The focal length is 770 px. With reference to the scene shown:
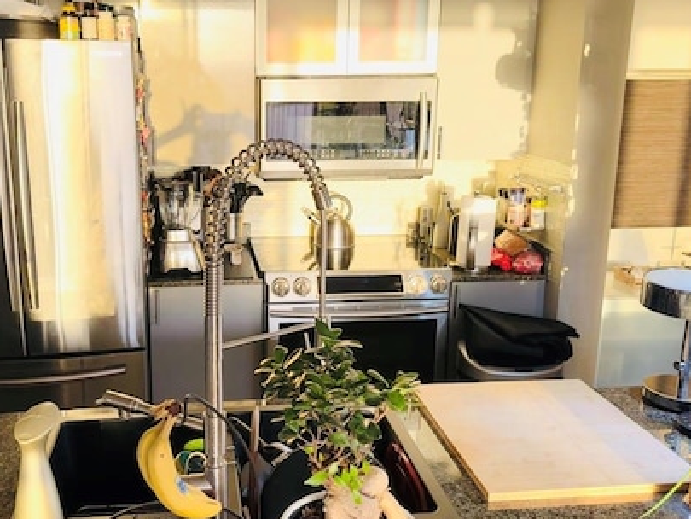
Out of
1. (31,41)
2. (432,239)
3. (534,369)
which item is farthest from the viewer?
(432,239)

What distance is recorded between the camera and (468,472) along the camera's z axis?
1.54 metres

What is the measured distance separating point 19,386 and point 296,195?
156cm

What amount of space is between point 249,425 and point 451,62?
7.20 feet

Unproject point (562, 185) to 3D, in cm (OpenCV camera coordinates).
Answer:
(89, -31, 330)

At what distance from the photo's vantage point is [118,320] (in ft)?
9.39

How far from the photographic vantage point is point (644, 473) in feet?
5.08

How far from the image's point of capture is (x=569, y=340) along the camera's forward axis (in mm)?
3271

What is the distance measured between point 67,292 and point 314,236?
1267 millimetres

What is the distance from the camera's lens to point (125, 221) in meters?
2.77

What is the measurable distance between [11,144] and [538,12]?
2.27m

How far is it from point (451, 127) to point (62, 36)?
1.68 m

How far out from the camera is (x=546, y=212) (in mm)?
3468

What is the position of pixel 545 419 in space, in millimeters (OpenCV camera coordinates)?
(435, 350, 1753)

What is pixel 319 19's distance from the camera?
3.22m

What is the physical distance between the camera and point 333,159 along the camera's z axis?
3324mm

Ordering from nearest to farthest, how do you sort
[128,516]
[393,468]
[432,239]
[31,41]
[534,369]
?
[128,516] → [393,468] → [31,41] → [534,369] → [432,239]

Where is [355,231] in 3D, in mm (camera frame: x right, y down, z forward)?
(46, -140, 3820)

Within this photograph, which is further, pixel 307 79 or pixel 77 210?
pixel 307 79

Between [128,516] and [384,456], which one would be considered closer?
[128,516]

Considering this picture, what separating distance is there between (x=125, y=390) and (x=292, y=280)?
79 centimetres

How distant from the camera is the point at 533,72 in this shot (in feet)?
11.5

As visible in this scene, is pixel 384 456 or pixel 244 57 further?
pixel 244 57
